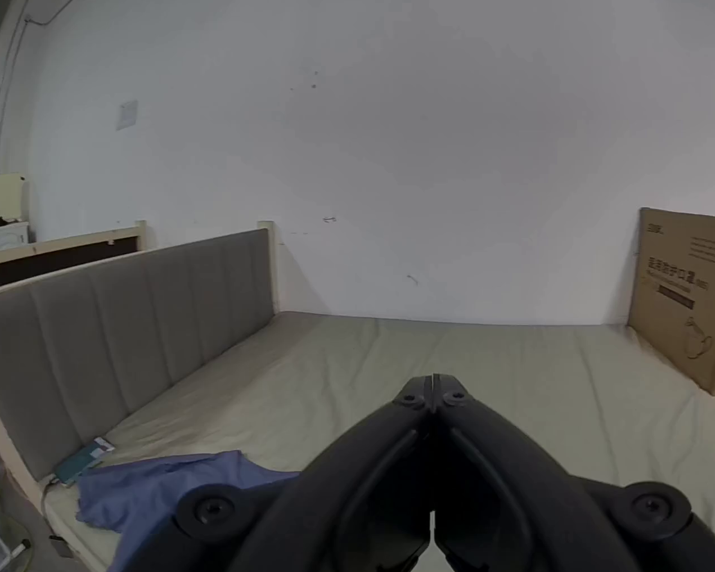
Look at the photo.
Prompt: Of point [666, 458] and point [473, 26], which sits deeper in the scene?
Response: Point [473, 26]

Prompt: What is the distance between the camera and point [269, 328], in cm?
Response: Approximately 120.0 cm

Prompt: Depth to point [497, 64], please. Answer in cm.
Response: Approximately 90.6 cm

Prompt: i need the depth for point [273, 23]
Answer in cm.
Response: Approximately 108.1 cm

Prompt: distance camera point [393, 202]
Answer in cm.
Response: Approximately 115.6 cm

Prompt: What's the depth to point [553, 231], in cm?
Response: Approximately 101.8 cm

